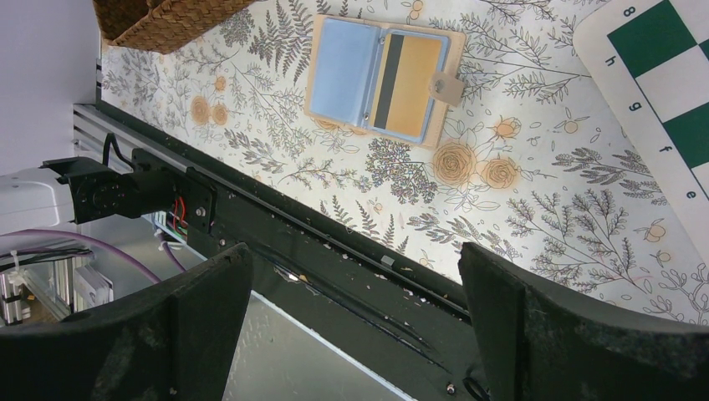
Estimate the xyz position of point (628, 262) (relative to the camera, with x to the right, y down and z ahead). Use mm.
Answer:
(211, 45, 280)

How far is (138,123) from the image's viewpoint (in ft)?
1.901

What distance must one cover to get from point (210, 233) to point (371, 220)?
27.0 cm

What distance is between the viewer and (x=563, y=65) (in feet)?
0.908

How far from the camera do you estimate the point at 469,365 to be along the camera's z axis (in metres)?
0.361

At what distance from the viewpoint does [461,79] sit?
0.316 m

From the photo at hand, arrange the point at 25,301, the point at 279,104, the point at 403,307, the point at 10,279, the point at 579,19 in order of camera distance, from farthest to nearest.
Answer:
1. the point at 25,301
2. the point at 10,279
3. the point at 279,104
4. the point at 403,307
5. the point at 579,19

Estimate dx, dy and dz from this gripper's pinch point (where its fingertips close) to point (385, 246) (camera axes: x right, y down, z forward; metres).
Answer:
(0.030, 0.027, 0.242)

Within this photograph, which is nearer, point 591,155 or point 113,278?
point 591,155

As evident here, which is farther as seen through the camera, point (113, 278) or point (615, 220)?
point (113, 278)

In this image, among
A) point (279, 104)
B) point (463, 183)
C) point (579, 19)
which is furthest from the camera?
point (279, 104)

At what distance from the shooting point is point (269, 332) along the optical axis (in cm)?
50.4

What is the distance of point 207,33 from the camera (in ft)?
1.512

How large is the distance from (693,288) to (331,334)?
13.68 inches

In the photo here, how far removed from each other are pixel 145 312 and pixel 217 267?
1.42 inches

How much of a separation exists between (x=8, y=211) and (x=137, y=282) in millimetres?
328

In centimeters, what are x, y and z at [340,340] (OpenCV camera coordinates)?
(-2.1, 16.5, 43.9)

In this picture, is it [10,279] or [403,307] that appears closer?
[403,307]

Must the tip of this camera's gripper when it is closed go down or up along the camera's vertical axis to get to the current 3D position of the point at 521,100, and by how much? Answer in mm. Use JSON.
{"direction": "up", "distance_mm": 104}

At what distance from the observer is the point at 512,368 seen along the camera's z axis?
98 millimetres

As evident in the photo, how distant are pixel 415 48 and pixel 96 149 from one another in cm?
63.1

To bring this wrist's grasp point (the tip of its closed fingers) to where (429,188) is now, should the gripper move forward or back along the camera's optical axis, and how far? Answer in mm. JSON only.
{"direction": "forward", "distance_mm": 201}

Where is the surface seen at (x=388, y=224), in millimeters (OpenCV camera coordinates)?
(32, 21, 381)

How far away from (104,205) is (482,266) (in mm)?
476

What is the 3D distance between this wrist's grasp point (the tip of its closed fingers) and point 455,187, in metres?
0.212

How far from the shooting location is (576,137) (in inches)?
11.08

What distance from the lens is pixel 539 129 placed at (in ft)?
0.961
